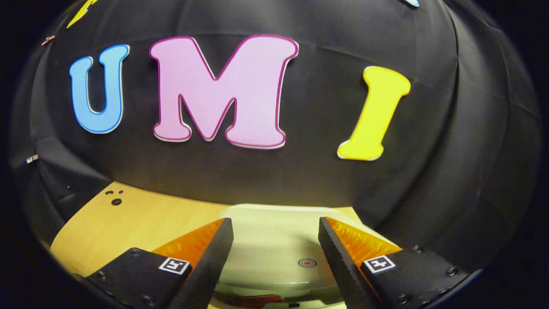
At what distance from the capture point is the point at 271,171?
1.667ft

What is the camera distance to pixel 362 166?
0.51 metres

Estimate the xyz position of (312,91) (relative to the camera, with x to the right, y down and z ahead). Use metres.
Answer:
(0.088, -0.160, 0.378)

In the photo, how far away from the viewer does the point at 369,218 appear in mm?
672

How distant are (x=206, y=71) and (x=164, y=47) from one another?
0.463ft

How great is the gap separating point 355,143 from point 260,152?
260 millimetres

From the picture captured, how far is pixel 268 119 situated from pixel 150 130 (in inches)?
13.07

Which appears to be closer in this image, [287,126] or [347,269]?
[347,269]

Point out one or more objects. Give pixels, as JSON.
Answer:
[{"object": "lid", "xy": [274, 256]}]

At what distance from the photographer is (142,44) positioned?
267 mm

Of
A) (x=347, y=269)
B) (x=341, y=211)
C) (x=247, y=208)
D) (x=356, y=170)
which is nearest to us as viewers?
(x=347, y=269)

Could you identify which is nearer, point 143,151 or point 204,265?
point 204,265

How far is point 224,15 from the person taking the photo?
0.27 meters

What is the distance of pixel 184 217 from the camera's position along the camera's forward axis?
0.56 metres

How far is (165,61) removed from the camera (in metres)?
0.31

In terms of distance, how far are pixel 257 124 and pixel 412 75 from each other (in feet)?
1.52

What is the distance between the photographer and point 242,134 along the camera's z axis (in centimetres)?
43.4

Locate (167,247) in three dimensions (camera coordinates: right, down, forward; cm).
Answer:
(-6.7, 6.8, 8.3)
